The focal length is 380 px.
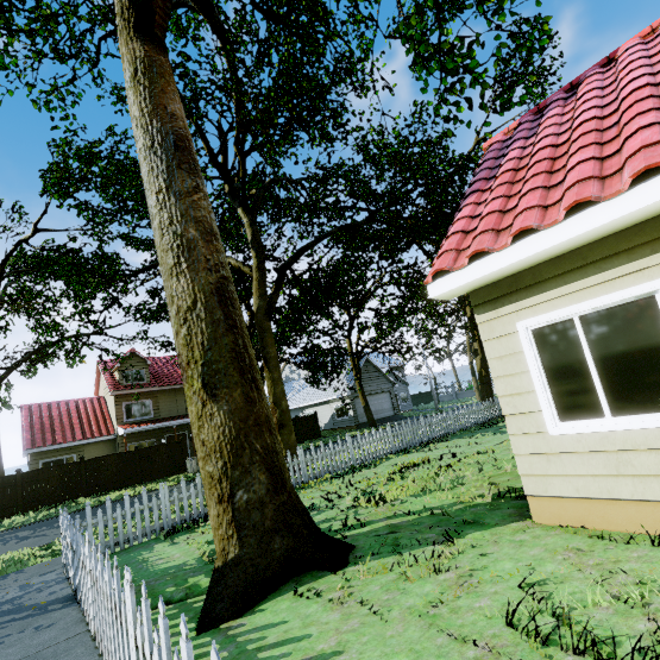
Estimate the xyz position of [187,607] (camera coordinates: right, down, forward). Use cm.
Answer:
(-173, 335, 445)

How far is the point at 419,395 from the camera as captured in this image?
2269 inches

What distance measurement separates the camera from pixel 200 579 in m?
5.04

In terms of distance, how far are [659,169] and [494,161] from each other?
12.0ft

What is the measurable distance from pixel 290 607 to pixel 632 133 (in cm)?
604

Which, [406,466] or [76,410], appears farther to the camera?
[76,410]

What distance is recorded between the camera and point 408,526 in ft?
18.0

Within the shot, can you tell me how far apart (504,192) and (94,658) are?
7.35 m

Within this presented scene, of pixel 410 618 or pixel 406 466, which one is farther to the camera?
pixel 406 466

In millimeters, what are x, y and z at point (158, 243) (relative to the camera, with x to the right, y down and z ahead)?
(-2682, -1339, 5924)

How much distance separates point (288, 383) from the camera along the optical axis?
46.9m

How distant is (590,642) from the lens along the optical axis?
2.58 metres

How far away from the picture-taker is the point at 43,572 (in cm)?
756

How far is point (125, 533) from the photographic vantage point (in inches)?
383

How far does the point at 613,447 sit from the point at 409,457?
8.39 metres

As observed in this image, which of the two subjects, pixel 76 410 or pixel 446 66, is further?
pixel 76 410

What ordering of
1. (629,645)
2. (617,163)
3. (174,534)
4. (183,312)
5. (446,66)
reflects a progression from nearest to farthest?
1. (629,645)
2. (617,163)
3. (183,312)
4. (174,534)
5. (446,66)

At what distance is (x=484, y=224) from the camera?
4998 millimetres

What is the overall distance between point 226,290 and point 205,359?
44.3 inches

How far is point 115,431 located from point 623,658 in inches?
1206

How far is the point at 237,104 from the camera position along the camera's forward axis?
1645 cm

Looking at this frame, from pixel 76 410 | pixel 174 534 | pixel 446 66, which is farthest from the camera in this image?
pixel 76 410

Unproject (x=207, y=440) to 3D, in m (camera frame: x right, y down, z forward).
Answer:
(-1.64, 1.48, 4.99)
